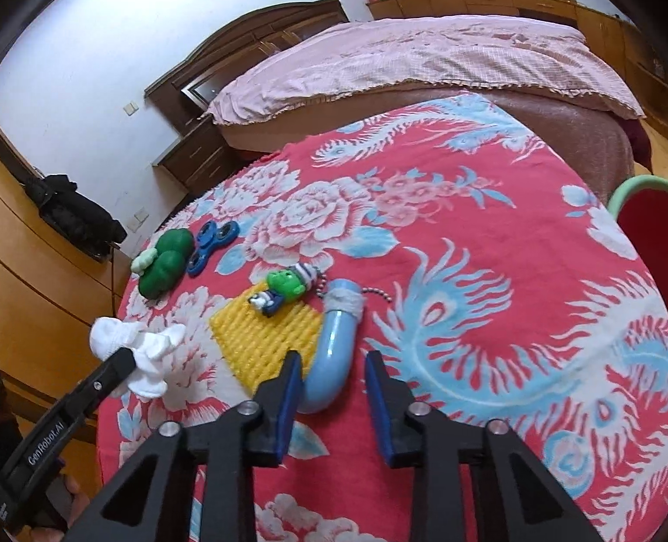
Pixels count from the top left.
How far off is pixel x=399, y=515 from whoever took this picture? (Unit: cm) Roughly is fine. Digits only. 8
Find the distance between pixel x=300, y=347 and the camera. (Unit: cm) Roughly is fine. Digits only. 13
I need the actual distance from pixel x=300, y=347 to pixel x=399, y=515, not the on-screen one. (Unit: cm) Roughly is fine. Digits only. 10
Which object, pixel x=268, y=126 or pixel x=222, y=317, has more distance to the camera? pixel x=268, y=126
